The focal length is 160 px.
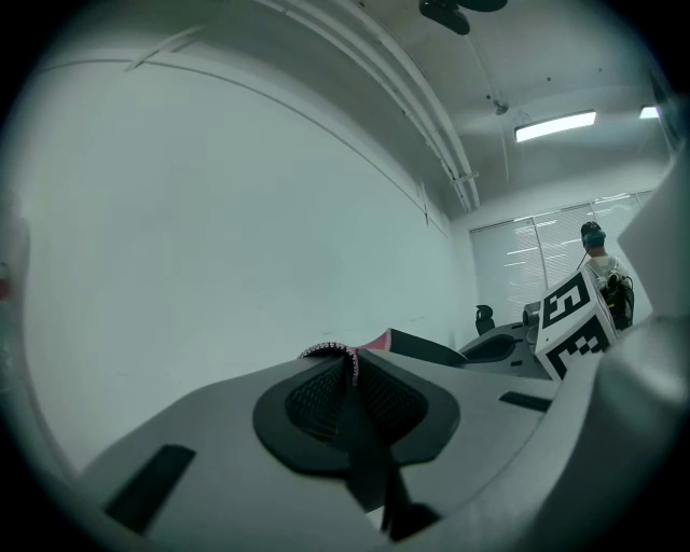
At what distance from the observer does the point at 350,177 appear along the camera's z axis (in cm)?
85.5

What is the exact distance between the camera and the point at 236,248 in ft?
1.451

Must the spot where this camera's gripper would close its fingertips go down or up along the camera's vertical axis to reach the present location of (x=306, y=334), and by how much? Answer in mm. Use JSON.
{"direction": "down", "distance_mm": 167}

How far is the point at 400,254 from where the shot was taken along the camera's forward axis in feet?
3.544

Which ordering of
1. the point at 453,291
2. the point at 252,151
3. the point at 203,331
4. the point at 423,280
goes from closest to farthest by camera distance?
the point at 203,331, the point at 252,151, the point at 423,280, the point at 453,291

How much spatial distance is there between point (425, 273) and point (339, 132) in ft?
4.151

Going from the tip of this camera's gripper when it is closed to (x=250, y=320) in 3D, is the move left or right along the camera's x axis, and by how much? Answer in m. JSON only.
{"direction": "left", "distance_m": 0.299}

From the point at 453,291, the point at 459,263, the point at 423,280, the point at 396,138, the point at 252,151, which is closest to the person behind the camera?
the point at 252,151

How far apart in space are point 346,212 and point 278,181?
35.3cm

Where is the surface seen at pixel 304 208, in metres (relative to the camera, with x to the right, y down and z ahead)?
(-0.173, -0.268, 0.628)

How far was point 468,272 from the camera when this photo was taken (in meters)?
2.077

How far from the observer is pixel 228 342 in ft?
1.265

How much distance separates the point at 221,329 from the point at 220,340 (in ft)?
0.102

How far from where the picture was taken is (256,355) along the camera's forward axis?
1.414 ft

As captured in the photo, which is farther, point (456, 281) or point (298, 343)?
point (456, 281)

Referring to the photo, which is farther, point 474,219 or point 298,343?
point 474,219

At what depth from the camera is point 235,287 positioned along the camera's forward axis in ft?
1.400

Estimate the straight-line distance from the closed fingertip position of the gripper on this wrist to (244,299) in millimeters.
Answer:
457

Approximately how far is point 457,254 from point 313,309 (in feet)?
8.034

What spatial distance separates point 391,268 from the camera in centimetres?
98.1

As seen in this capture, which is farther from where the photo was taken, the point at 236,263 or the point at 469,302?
the point at 469,302

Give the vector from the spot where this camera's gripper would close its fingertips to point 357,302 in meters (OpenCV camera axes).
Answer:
(0.041, 0.080, 0.638)

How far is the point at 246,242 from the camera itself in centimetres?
46.4

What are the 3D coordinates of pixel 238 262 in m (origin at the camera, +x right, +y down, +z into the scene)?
(-0.329, -0.035, 0.442)

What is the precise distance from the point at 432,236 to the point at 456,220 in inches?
41.98

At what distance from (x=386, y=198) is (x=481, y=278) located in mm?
2006

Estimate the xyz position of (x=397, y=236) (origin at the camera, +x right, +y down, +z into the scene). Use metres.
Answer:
(0.350, -0.259, 1.085)
